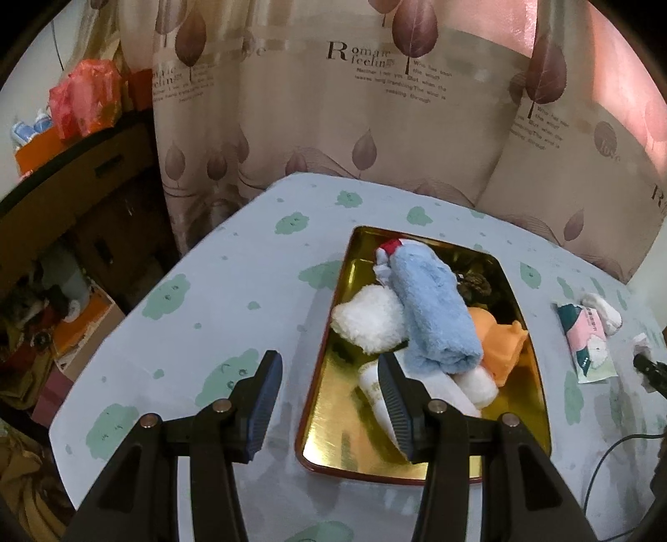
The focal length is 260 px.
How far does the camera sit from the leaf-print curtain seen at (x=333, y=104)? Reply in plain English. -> That's 407mm.
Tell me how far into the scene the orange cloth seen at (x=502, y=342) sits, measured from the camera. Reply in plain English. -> Roughly 162mm from the viewpoint.
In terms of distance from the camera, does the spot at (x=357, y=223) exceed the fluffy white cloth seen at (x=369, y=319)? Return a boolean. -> True
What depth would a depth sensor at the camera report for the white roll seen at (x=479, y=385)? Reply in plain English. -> That's 160mm.
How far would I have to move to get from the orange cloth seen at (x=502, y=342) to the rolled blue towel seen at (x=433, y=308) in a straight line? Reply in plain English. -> 69mm
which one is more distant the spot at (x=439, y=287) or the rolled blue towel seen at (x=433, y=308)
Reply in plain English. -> The spot at (x=439, y=287), I'd say.
